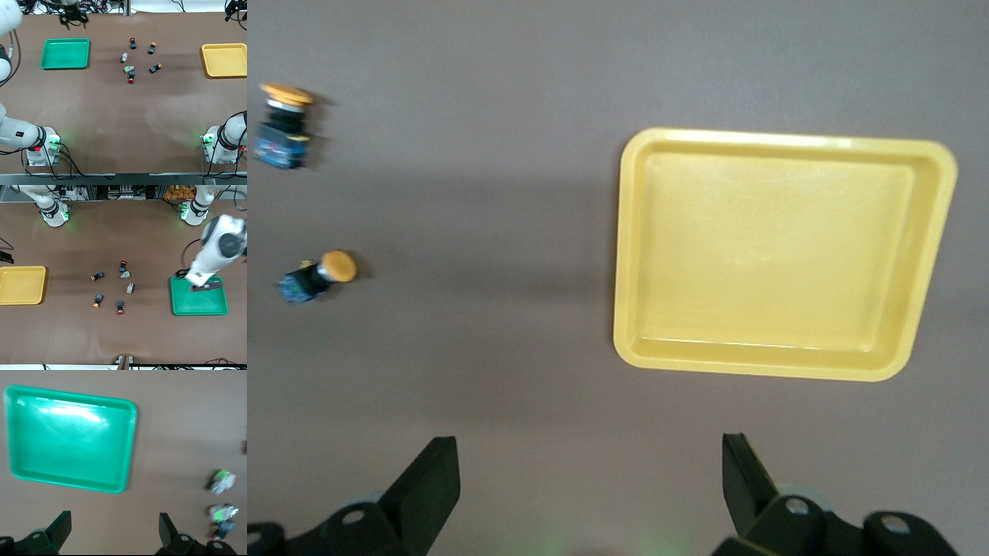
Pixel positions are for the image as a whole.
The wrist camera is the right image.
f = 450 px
Estimate the camera's range to the yellow tray seen at (781, 266). In cm, please. Answer: roughly 50.3 cm
the yellow tray seen at (781, 266) broader than 21 cm Answer: yes
